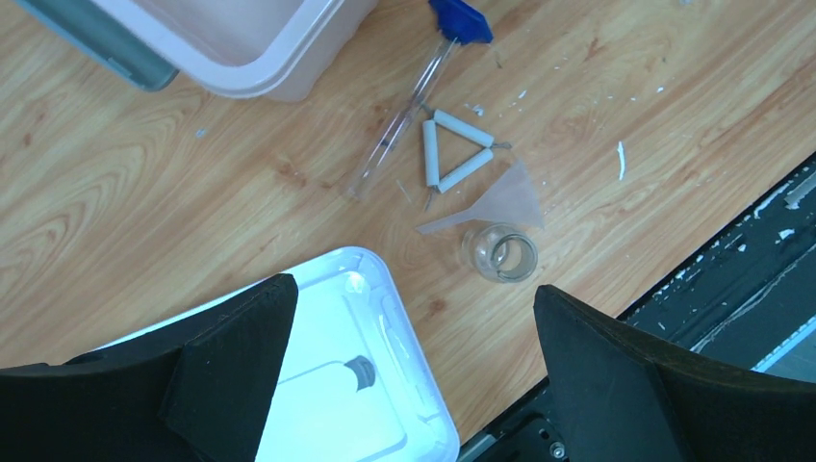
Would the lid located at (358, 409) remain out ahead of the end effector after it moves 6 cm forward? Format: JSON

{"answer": false}

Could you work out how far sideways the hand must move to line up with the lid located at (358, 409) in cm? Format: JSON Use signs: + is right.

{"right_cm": -5.0}

